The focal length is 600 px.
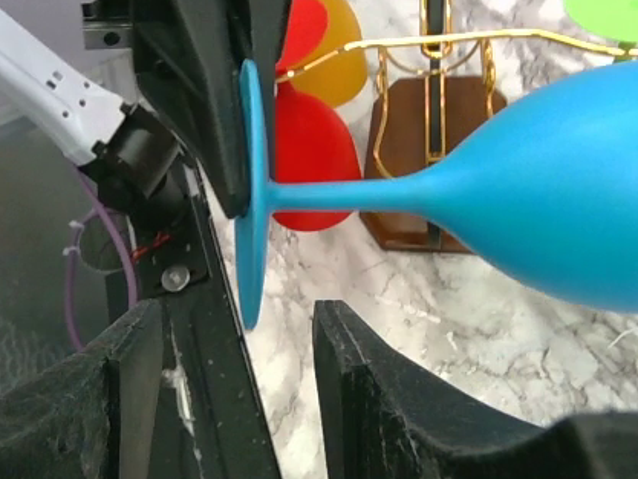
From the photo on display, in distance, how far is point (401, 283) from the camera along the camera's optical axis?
1.869 feet

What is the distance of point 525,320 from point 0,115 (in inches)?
28.05

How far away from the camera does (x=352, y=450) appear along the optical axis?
0.089 metres

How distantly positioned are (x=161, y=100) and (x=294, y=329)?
0.379m

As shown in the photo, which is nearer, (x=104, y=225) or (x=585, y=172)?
(x=585, y=172)

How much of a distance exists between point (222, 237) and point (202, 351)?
0.414ft

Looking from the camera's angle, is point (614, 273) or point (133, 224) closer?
point (614, 273)

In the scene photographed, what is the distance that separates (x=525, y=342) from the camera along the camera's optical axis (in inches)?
20.63

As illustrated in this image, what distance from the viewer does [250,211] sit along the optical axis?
0.584 feet

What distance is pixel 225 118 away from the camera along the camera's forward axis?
180mm

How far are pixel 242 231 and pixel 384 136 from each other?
472 millimetres

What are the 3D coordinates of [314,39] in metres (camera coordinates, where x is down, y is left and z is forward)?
(-0.118, 0.003, 0.354)

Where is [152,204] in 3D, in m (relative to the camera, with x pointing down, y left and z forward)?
(-0.036, 0.169, 0.598)

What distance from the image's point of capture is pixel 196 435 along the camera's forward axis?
530 millimetres

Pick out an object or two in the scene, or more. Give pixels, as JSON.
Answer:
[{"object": "gold wine glass rack", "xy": [435, 48]}]

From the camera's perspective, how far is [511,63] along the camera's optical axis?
0.677 m

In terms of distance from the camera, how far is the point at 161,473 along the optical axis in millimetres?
517

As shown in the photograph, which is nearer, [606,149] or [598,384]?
[606,149]
